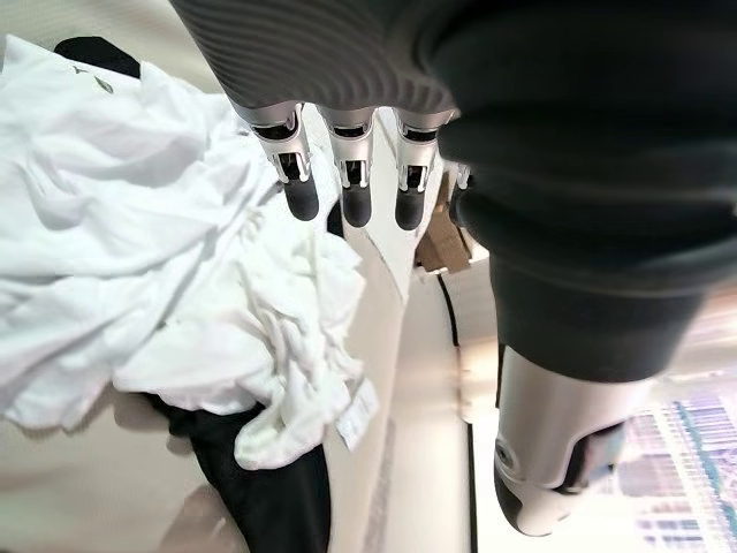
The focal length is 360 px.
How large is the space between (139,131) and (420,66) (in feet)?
0.915

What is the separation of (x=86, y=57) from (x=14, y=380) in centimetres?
25.0

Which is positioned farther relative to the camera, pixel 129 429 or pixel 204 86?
pixel 204 86

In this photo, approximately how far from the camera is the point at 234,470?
324 mm

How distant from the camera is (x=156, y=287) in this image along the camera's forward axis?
10.05 inches

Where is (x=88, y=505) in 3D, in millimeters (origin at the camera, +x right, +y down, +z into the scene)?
(-226, 163, 275)

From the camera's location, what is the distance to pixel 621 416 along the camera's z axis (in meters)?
0.062

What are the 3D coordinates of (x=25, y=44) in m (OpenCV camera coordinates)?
(-0.243, -0.173, 0.239)

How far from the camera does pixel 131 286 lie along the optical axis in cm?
24.4

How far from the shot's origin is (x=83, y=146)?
0.241 m

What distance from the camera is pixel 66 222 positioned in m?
0.230

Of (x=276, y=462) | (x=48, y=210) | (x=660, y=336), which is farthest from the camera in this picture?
(x=276, y=462)

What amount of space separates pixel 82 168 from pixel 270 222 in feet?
0.483

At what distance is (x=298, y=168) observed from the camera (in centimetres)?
14.1

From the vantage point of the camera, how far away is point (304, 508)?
0.381m

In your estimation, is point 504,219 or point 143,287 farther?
point 143,287

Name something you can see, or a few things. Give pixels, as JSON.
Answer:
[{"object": "white cloth", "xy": [139, 242]}]

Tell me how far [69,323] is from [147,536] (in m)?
0.208
